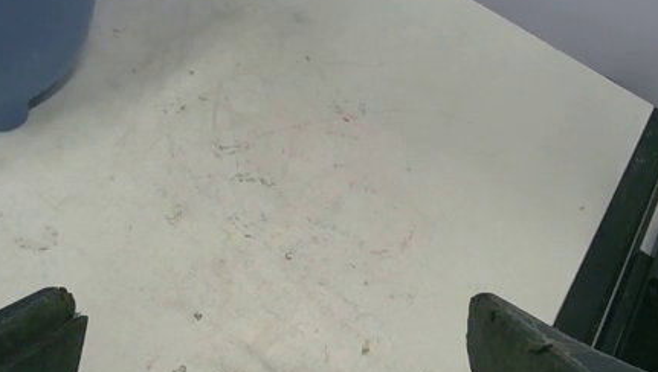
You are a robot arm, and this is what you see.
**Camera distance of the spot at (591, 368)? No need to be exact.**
10 cm

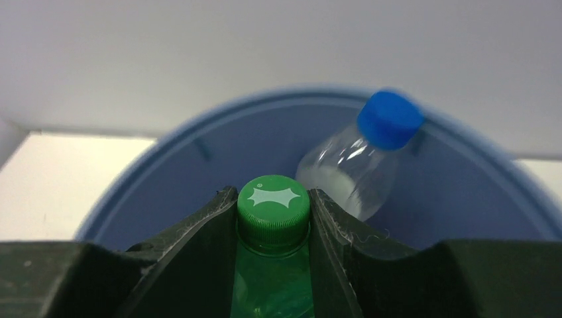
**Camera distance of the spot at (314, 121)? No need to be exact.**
20 cm

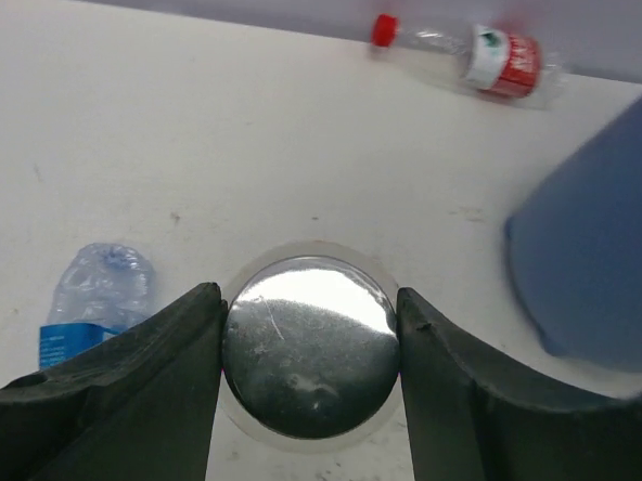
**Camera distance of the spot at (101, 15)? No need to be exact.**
45 cm

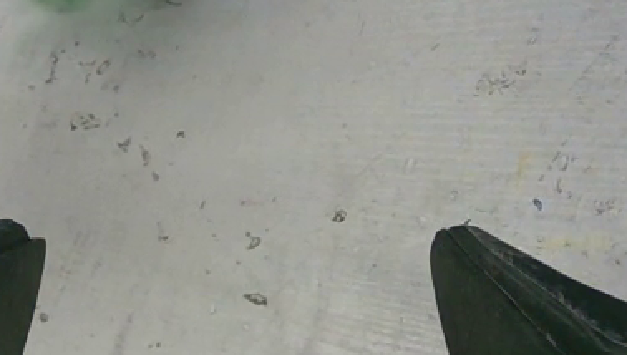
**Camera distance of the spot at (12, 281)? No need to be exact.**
13 cm

